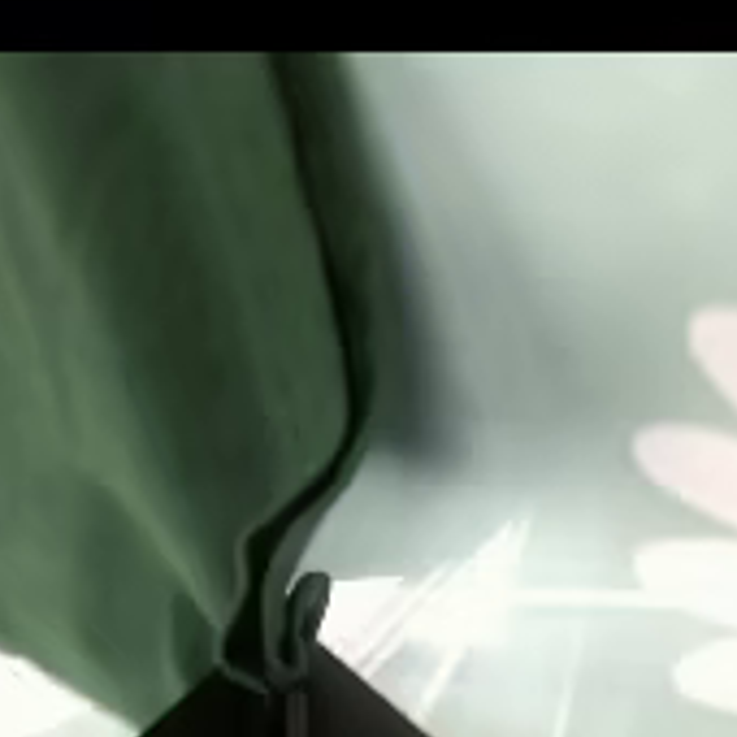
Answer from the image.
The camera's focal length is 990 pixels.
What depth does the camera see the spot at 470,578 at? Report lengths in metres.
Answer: 0.193 metres
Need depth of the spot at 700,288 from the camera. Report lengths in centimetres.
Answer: 14.4 centimetres
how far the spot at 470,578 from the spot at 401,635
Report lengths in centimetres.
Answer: 2.7 centimetres
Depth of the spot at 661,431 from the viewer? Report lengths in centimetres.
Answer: 15.7 centimetres
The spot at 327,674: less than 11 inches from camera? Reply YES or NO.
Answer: YES
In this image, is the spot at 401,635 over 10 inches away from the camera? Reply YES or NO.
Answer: NO
